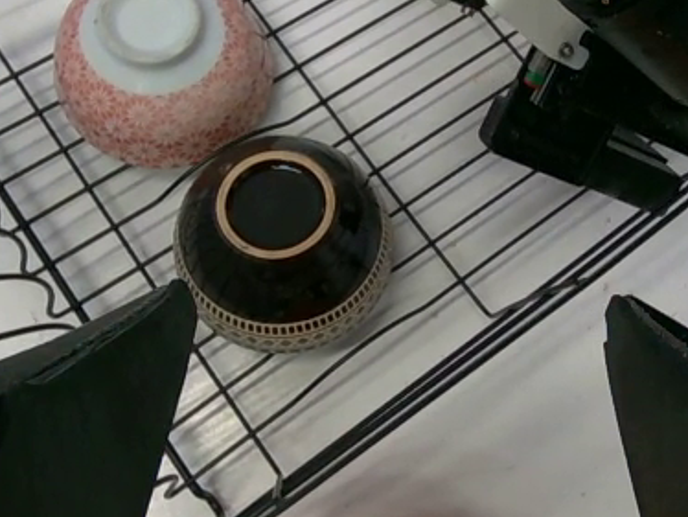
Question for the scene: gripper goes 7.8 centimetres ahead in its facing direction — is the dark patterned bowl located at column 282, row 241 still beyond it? Yes.
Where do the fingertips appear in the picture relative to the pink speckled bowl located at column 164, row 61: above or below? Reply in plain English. In the picture, the fingertips are below the pink speckled bowl located at column 164, row 61.
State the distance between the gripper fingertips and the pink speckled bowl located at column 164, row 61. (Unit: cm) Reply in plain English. The distance from the fingertips to the pink speckled bowl located at column 164, row 61 is 25.3 centimetres.
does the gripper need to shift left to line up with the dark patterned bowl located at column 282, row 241 Yes.
